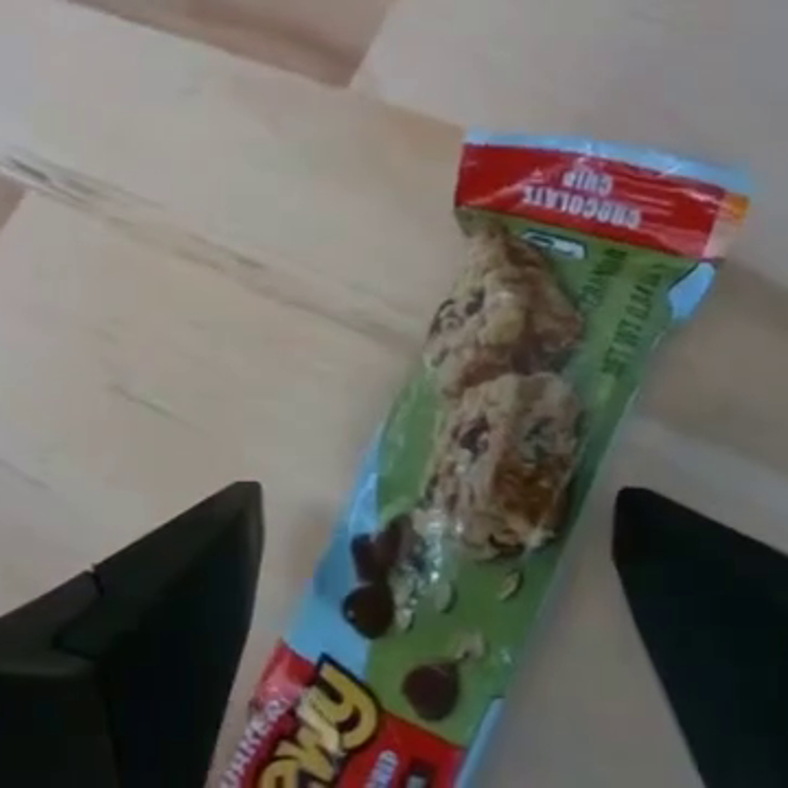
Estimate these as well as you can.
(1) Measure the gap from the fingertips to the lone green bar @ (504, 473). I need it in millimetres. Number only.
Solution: 16
